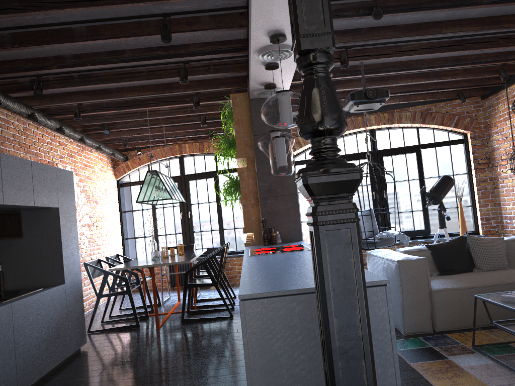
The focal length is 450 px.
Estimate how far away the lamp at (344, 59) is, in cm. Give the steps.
Edge pixels: (342, 51), (345, 68)
Physical size ≈ 17.6 cm
Size in the image = sqrt((345 - 342)^2 + (68 - 51)^2) = 17 px
Depth = focal length * physical size / size in the image = 450 * 17.6 / 17 = 465.9 cm
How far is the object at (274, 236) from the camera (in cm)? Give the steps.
Edge pixels: (273, 226), (273, 244)
Physical size ≈ 19.1 cm
Size in the image = 244 - 226 = 18 px
Depth = focal length * physical size / size in the image = 450 * 19.1 / 18 = 477.5 cm
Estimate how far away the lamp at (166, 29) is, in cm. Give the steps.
Edge pixels: (163, 16), (168, 43)
Physical size ≈ 20.6 cm
Size in the image = sqrt((168 - 163)^2 + (43 - 16)^2) = 27 px
Depth = focal length * physical size / size in the image = 450 * 20.6 / 27 = 343.3 cm
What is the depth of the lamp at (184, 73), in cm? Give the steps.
Edge pixels: (183, 63), (185, 84)
Physical size ≈ 20.0 cm
Size in the image = sqrt((185 - 183)^2 + (84 - 63)^2) = 21 px
Depth = focal length * physical size / size in the image = 450 * 20.0 / 21 = 428.6 cm
